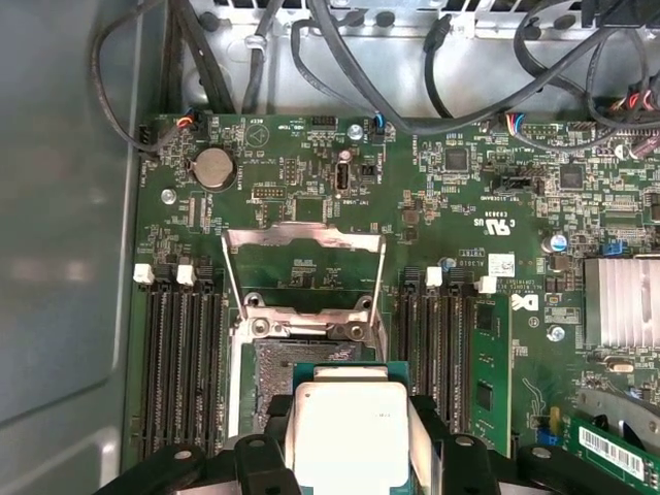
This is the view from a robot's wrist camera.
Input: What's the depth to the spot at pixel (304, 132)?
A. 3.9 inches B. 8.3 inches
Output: B
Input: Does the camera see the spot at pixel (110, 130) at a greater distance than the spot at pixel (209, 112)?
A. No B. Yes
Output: A
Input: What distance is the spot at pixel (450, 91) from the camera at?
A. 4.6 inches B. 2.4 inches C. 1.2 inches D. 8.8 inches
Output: D
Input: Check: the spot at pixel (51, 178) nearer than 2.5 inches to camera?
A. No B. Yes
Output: A
